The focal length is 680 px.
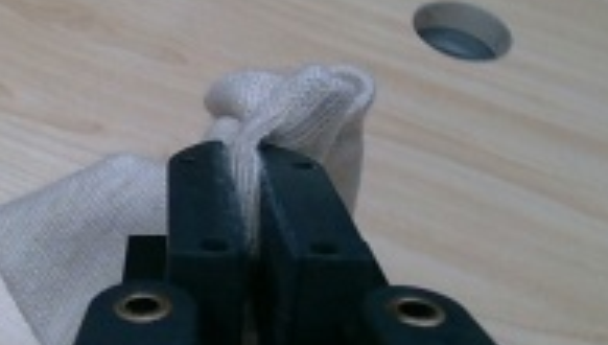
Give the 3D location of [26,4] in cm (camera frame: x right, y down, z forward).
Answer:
(-13.9, -8.5, 32.6)

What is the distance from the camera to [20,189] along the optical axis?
0.825ft

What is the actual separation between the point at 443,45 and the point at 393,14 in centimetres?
3.1

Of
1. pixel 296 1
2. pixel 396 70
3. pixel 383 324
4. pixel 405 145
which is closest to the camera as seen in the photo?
pixel 383 324

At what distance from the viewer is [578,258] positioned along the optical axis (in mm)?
280

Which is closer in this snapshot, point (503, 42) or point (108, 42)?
point (108, 42)

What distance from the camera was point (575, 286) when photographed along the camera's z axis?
271 millimetres

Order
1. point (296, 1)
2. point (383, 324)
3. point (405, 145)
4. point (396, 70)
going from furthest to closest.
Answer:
point (296, 1), point (396, 70), point (405, 145), point (383, 324)

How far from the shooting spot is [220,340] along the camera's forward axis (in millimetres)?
79

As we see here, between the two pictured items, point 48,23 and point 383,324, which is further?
point 48,23

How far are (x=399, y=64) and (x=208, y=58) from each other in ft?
0.303

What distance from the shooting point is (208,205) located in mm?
87

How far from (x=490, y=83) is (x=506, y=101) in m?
0.013

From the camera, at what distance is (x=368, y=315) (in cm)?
7.2

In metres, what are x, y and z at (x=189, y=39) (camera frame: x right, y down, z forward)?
(-0.056, -0.065, 0.329)

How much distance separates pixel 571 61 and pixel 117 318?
1.119 ft

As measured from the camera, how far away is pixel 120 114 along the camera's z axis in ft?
0.941

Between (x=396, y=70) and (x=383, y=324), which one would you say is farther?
(x=396, y=70)

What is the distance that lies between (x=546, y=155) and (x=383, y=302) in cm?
26.1

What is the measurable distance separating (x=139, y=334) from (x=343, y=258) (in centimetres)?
2.4

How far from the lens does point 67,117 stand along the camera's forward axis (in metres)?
0.281

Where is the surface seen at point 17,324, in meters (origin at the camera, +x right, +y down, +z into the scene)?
(-0.095, 0.051, 0.215)

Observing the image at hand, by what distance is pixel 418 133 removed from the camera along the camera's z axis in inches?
12.26
